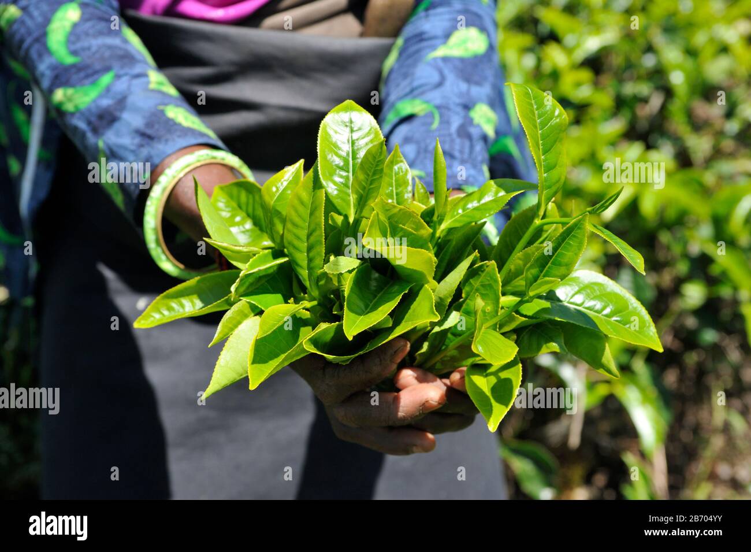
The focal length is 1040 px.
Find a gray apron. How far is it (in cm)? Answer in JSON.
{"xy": [173, 360], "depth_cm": 67.9}
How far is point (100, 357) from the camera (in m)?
0.670
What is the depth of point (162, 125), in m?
0.577
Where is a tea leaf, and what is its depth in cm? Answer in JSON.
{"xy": [598, 309], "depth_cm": 51.9}
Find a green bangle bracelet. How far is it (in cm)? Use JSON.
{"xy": [162, 200], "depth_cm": 56.5}
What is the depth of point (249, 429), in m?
0.694
